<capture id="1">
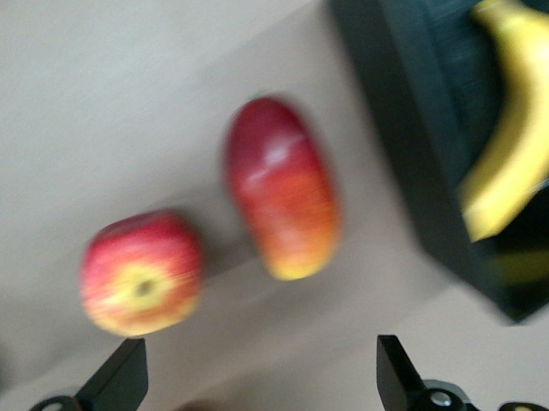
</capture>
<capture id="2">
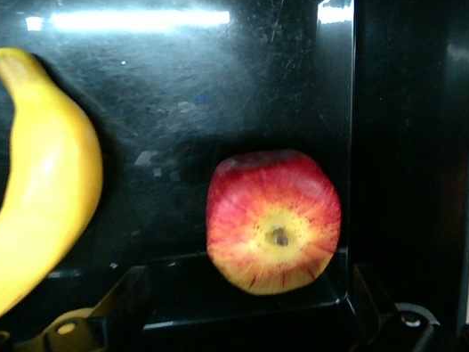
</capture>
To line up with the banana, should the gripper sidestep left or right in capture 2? Left
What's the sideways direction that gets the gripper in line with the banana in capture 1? Right
